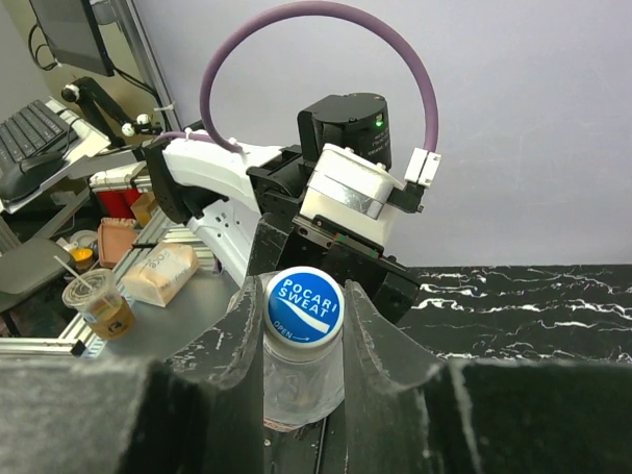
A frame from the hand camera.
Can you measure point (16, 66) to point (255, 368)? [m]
2.694
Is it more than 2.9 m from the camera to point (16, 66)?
no
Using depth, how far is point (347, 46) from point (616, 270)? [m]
0.638
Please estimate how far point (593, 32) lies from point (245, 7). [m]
0.527
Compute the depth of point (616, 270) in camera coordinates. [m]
0.752
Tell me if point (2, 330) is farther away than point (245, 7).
yes
